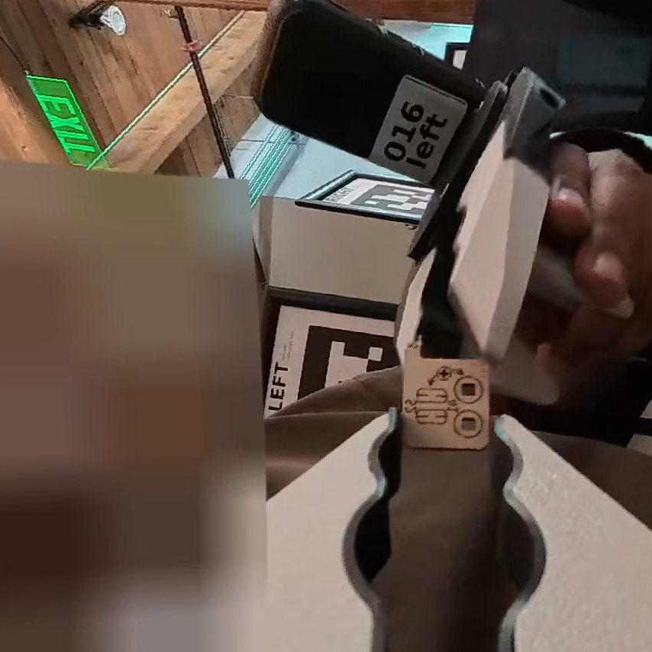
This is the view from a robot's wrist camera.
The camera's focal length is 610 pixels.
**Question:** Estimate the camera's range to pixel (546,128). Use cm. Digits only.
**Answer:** 19.8

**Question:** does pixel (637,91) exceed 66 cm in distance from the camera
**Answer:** Yes

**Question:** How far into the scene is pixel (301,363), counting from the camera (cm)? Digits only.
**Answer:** 94.9

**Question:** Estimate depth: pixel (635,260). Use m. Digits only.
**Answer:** 0.241

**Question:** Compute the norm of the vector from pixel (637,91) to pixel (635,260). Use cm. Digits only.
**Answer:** 111.5

